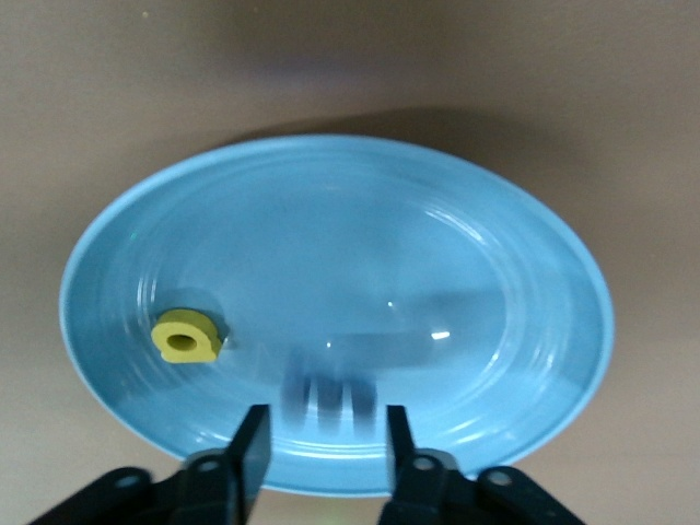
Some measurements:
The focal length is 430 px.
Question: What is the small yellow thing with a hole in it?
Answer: It's a small yellow piece with a rounded top, a flat edge and a round hole, though its exact purpose isn't clear.

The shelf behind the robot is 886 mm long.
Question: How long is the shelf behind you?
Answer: The shelf behind me is 886 mm long.

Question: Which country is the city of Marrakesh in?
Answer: Morocco

Question: Say which is more distant from the camera: the glossy blue plate near (492, 275) or the spot at pixel (388, 359).
Answer: The spot at pixel (388, 359).

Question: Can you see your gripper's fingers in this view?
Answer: Yes, both of them.

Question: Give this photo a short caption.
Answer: Gripper over a shiny blue dish

